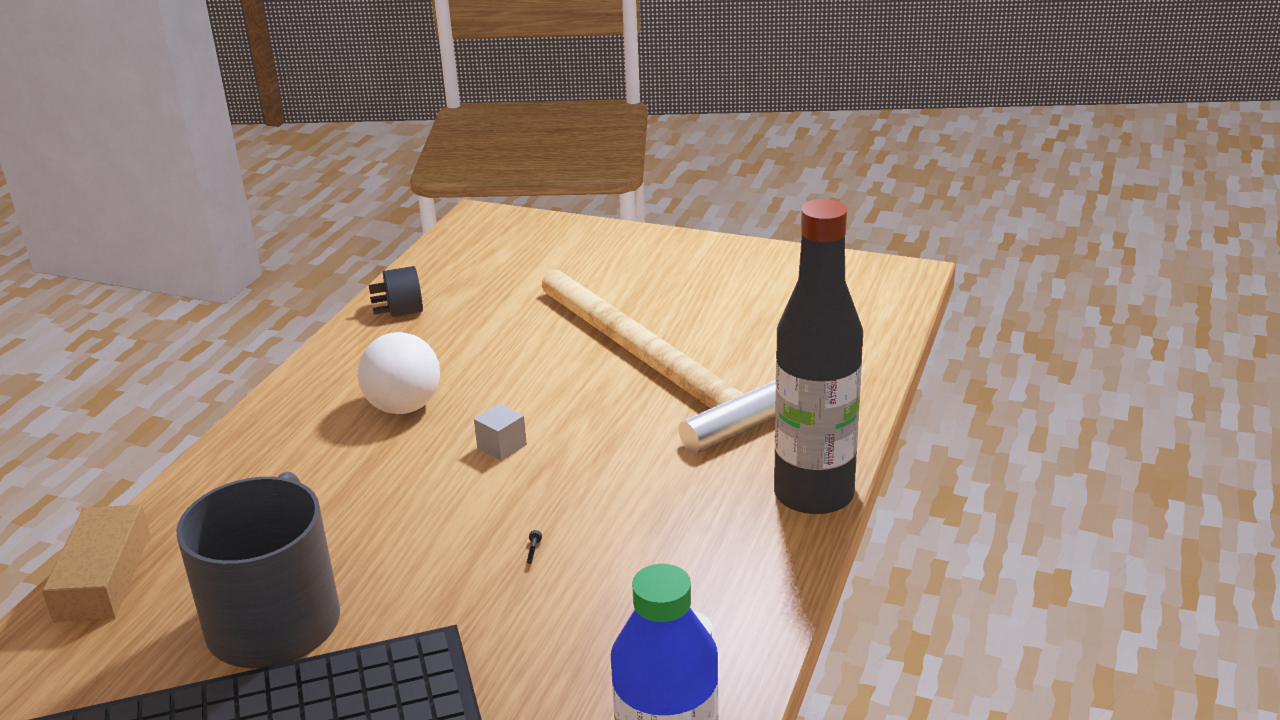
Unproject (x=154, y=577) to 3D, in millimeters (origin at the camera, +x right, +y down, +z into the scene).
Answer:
(-342, 153, 969)

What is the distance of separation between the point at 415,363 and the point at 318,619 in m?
0.265

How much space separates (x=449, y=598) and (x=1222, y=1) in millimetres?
3563

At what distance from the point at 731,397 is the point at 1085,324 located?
2.041 meters

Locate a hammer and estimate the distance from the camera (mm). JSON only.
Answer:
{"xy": [674, 366], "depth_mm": 1142}

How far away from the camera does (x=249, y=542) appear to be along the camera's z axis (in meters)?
0.939

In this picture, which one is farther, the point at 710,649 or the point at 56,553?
the point at 56,553

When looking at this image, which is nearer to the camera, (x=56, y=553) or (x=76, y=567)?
(x=76, y=567)

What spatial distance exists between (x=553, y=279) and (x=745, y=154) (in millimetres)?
2572

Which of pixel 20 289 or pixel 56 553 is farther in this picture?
pixel 20 289

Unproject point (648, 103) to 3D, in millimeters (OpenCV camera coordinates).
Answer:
(25, -752, 4029)

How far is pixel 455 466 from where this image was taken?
1.069m

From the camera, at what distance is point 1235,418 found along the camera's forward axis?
2.616 meters

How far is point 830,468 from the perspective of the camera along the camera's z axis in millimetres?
981

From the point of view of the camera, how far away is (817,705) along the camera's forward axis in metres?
2.030

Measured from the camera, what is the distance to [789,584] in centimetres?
93.8

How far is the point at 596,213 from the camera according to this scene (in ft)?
11.451

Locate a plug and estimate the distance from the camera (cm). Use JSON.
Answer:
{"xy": [398, 292], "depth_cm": 125.0}

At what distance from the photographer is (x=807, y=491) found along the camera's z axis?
0.993 meters
